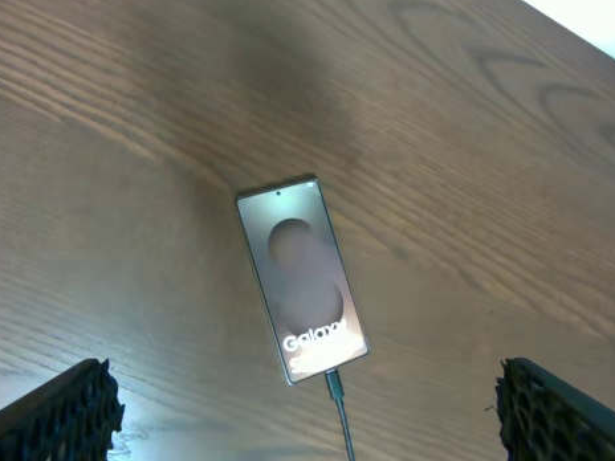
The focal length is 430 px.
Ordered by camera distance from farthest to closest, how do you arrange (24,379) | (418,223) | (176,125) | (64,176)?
(418,223)
(176,125)
(64,176)
(24,379)

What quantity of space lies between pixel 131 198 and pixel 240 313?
0.417 ft

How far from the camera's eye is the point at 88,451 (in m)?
0.076

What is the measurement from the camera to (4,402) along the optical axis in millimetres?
296

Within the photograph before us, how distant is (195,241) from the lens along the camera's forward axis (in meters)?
0.352

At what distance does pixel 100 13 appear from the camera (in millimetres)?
352

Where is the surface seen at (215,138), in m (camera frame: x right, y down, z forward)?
(-0.079, -0.079, 0.369)

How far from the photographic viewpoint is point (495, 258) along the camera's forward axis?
445 mm

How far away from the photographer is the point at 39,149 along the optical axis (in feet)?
1.063

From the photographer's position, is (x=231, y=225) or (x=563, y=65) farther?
(x=563, y=65)

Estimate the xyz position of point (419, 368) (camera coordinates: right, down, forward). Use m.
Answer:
(0.105, 0.129, 0.401)

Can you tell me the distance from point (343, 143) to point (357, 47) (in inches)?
4.05

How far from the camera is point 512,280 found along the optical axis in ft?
1.473

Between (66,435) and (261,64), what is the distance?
14.67 inches

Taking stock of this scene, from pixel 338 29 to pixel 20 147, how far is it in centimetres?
29.9

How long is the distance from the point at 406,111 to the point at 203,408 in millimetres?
332

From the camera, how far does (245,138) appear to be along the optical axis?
37.7 centimetres

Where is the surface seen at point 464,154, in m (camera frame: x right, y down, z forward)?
(0.164, -0.080, 0.451)

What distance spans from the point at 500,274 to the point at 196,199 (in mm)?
313

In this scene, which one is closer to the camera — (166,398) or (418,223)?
(166,398)

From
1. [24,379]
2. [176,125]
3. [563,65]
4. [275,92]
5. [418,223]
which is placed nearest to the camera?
[24,379]

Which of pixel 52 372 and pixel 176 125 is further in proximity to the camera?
pixel 176 125

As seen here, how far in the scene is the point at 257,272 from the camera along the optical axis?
35.7 cm
